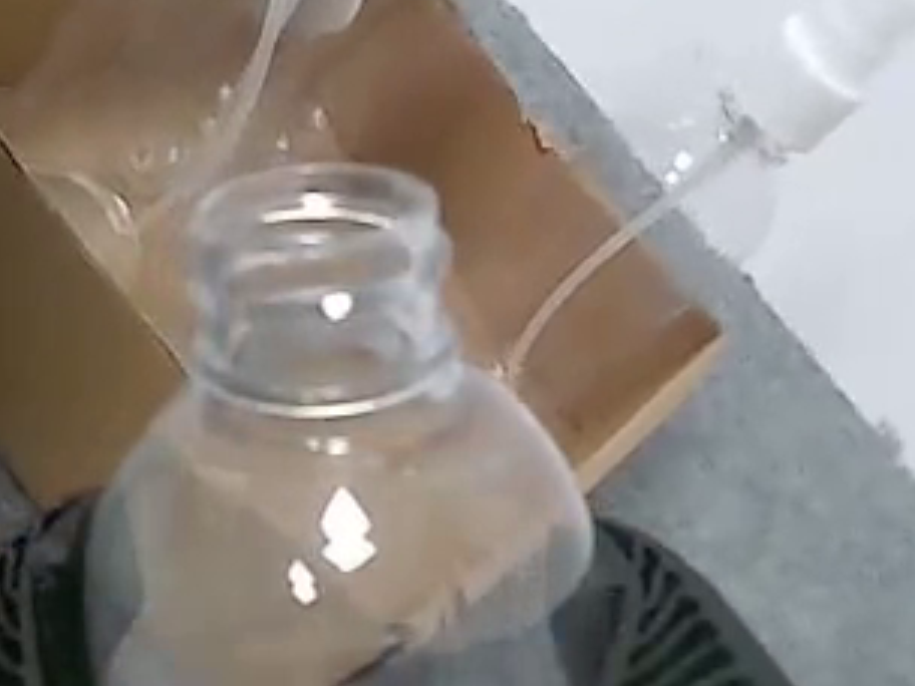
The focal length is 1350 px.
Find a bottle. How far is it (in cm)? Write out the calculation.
Pixel: (335, 552)
Endpoints: (88, 573), (585, 573)
Span in pixels = 585 - 88 = 497 px
Actual span ≈ 4.3 cm
Depth = focal length · actual span / span in pixels = 1350 · 4.3 / 497 = 11.7 cm
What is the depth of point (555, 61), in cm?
49.0
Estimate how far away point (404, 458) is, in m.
0.112
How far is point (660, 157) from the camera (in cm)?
29.2
